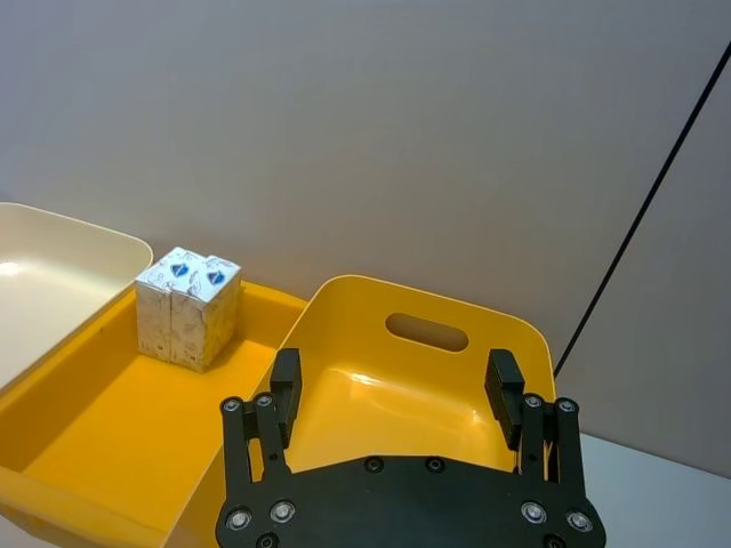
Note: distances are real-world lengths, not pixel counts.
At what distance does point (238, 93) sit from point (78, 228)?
0.272 metres

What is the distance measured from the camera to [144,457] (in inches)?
14.59

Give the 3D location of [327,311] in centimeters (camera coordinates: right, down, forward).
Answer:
(-3.7, 3.4, 41.7)

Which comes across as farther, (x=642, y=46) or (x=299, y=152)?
(x=299, y=152)

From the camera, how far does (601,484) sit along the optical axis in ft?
1.348

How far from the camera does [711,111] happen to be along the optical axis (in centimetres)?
27.7

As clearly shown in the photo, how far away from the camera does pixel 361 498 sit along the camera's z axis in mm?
111

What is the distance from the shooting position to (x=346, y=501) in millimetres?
110

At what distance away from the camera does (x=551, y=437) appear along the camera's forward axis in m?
0.142

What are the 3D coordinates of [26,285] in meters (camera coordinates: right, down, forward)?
(-0.390, 0.014, 0.508)

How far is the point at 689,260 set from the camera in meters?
0.330

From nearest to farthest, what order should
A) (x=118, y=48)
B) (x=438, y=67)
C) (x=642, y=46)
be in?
(x=642, y=46) → (x=438, y=67) → (x=118, y=48)

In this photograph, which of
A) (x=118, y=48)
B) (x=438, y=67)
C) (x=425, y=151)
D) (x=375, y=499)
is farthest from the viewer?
(x=118, y=48)

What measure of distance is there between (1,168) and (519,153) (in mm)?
540

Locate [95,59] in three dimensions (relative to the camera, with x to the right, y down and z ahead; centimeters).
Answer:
(-23.7, -18.6, 38.6)

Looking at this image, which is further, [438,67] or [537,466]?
[438,67]

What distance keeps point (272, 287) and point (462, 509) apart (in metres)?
0.381

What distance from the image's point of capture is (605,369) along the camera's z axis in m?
0.404

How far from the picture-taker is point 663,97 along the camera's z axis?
0.924 ft

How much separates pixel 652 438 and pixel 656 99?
12.67 inches

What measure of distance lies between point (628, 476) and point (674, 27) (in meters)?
0.378

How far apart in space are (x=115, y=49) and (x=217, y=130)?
0.347 feet
